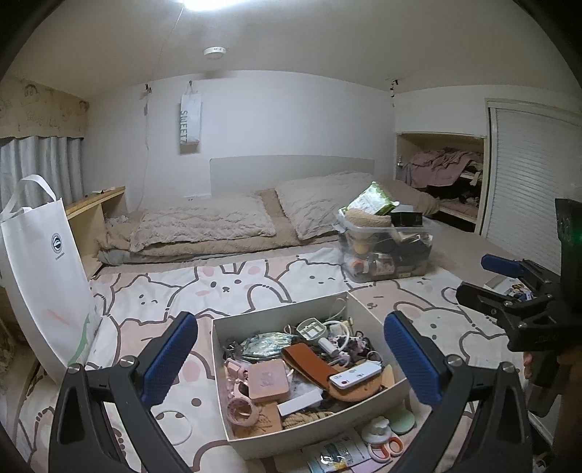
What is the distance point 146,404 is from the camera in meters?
0.053

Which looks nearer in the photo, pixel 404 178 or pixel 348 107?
pixel 348 107

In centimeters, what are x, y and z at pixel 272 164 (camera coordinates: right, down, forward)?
(-10.0, -52.2, 130.0)

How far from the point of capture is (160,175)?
3.674 feet

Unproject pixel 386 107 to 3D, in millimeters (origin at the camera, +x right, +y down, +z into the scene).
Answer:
(770, -1114, 1367)

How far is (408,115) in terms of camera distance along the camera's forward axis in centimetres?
128.7

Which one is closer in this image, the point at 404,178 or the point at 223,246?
the point at 223,246

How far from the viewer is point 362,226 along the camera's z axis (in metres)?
0.657

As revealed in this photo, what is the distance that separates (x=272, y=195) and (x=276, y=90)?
683 mm

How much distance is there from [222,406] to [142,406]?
26.7cm

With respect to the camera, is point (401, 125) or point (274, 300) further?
point (401, 125)

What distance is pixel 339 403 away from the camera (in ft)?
0.994

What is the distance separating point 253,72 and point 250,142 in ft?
1.535

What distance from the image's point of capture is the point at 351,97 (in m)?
1.266

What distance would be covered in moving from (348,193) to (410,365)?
1213 millimetres

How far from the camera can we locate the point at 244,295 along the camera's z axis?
67.8 cm

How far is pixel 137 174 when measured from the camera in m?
1.063

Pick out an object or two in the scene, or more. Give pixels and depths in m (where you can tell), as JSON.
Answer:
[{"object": "white remote", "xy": [355, 375], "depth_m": 0.306}, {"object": "green disc", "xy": [400, 424], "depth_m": 0.258}, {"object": "clear plastic bin", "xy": [387, 251]}, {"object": "white open box", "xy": [233, 418], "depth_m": 0.250}, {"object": "white tote bag", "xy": [47, 280]}, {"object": "brown strap", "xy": [309, 362], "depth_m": 0.338}]
